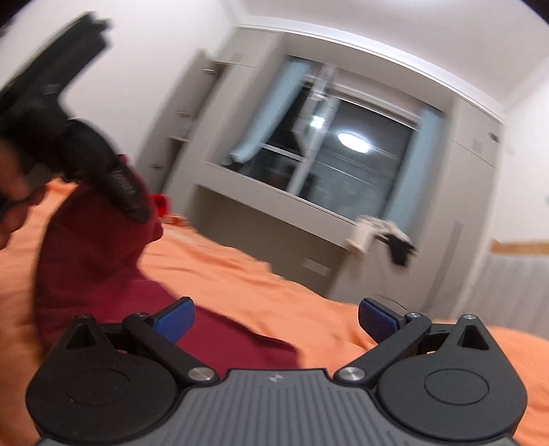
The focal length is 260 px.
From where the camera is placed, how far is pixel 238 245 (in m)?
2.537

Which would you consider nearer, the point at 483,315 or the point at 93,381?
the point at 93,381

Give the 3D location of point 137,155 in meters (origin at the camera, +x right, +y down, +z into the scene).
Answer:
(-1.204, -0.607, 1.967)

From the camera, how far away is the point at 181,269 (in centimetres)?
50.5

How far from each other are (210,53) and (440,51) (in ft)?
7.627

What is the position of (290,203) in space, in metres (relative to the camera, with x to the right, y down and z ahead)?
(0.122, -0.151, 1.939)

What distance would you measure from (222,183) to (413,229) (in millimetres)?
1661

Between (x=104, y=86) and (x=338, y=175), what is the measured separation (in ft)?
7.879

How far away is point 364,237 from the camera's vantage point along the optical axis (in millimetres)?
1737

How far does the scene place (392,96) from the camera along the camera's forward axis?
2.397 metres

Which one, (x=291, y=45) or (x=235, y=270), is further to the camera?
(x=291, y=45)

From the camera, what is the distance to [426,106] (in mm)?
2227

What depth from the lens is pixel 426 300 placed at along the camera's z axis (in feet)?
5.392

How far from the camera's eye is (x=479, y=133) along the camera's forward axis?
166.2 centimetres

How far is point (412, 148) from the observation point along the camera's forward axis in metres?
2.238

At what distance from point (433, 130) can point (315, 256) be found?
1834 millimetres

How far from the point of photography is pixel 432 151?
2.159 meters

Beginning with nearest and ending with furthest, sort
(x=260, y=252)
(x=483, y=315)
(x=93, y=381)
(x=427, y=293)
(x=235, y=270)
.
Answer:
(x=93, y=381) < (x=235, y=270) < (x=483, y=315) < (x=427, y=293) < (x=260, y=252)

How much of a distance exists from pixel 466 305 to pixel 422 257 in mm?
618

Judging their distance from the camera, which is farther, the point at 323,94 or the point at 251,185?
the point at 323,94

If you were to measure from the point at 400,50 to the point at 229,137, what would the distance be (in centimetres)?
193.7

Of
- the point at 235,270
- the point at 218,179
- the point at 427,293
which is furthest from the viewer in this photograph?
the point at 218,179

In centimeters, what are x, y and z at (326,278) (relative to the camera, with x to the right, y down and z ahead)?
(49.6, 51.9, 234.9)
